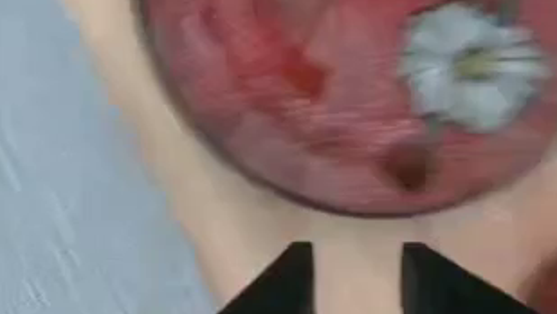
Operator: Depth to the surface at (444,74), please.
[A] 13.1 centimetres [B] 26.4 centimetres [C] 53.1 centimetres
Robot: [B]
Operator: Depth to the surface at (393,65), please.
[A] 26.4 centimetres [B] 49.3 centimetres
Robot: [A]
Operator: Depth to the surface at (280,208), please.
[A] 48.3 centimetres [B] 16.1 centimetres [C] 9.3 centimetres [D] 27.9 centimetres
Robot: [D]
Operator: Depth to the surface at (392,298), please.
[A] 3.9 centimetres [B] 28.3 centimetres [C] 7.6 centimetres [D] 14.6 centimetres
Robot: [B]
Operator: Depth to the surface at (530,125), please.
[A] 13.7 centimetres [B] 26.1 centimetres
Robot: [B]
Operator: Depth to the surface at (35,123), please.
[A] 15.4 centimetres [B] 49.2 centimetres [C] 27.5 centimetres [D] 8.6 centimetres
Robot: [C]
